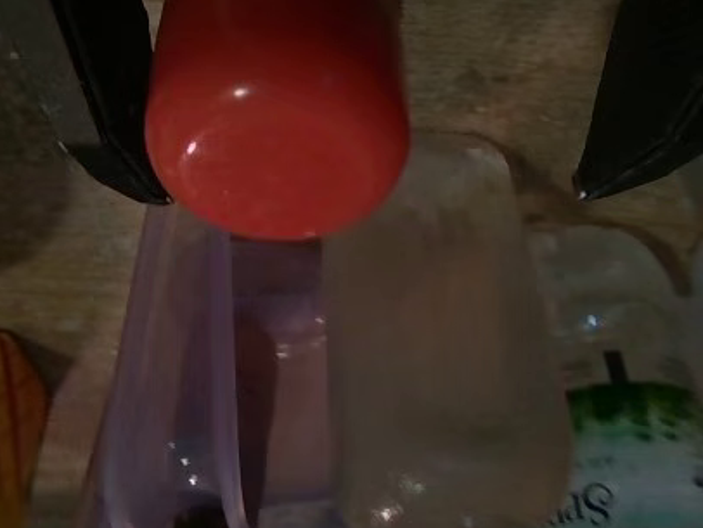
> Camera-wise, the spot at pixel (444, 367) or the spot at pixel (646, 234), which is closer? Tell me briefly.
The spot at pixel (444, 367), by the look of it.
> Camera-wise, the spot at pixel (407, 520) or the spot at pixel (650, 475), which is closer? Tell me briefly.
The spot at pixel (407, 520), by the look of it.
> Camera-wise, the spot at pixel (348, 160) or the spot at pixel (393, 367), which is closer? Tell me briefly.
The spot at pixel (348, 160), by the look of it.
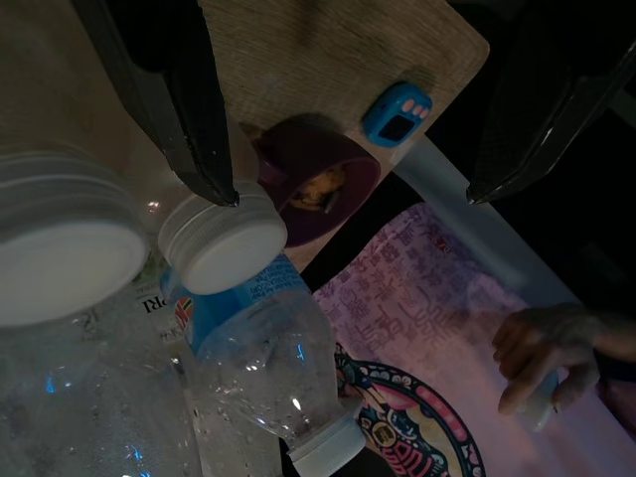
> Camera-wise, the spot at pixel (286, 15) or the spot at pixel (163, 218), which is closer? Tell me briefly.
The spot at pixel (163, 218), by the look of it.
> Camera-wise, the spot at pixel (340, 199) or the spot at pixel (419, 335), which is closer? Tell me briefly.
The spot at pixel (340, 199), by the look of it.
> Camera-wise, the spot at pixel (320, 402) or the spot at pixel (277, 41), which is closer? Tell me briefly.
The spot at pixel (320, 402), by the look of it.
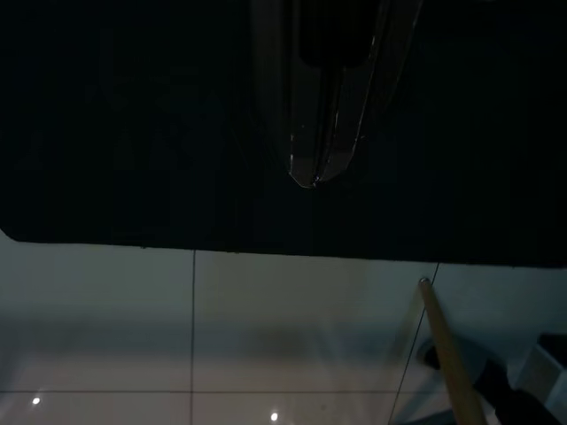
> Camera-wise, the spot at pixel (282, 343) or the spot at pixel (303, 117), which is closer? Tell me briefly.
The spot at pixel (303, 117), by the look of it.
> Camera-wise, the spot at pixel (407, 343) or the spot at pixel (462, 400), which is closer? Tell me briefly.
The spot at pixel (462, 400), by the look of it.
